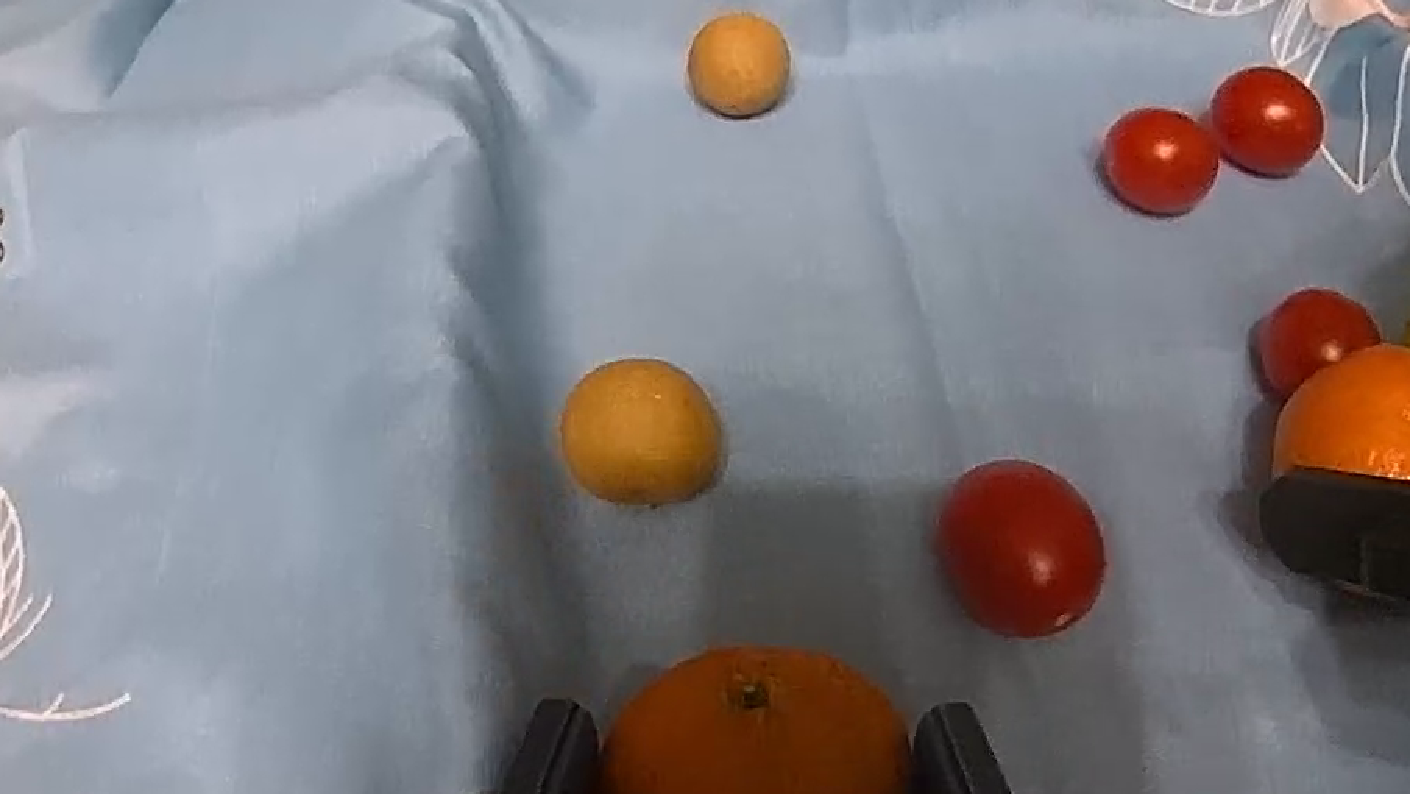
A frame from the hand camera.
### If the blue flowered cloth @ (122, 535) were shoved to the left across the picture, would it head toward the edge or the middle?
the edge

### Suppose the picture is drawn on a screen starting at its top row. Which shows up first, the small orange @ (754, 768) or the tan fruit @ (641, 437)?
the tan fruit

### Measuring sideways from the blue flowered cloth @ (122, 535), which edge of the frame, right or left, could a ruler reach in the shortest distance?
left

